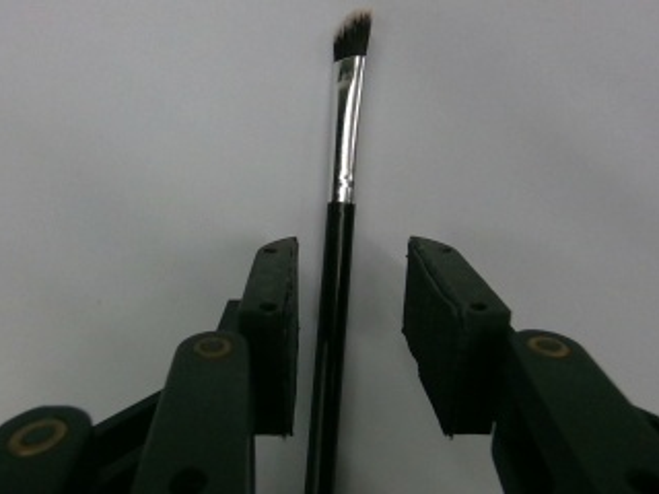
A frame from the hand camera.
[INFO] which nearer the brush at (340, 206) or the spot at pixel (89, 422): the spot at pixel (89, 422)
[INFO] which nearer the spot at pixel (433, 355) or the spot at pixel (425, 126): the spot at pixel (433, 355)
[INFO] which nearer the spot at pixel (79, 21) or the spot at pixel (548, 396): the spot at pixel (548, 396)
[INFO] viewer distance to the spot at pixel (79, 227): 114 mm
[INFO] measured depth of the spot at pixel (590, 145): 132 mm
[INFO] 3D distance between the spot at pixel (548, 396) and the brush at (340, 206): 74 mm
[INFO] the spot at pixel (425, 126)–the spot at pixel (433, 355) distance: 69 mm
